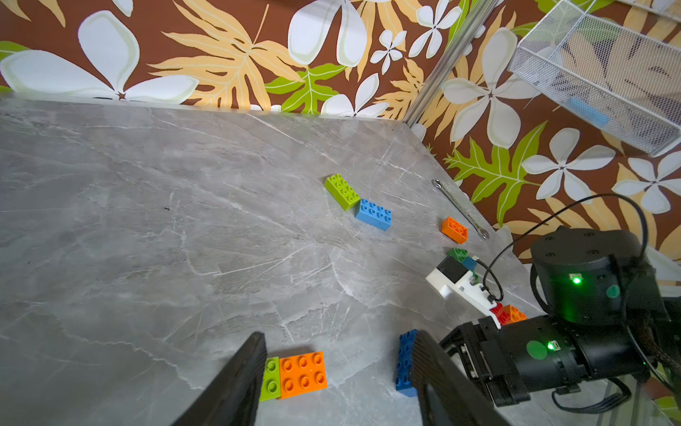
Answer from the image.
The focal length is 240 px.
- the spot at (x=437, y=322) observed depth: 14.6 inches
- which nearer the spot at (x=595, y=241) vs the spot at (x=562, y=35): the spot at (x=595, y=241)
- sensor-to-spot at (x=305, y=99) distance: 22.4 inches
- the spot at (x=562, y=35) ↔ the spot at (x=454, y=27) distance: 9.0 inches
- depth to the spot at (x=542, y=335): 8.9 inches
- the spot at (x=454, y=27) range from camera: 24.2 inches
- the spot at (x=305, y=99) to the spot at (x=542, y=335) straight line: 22.2 inches
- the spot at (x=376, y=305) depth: 13.6 inches
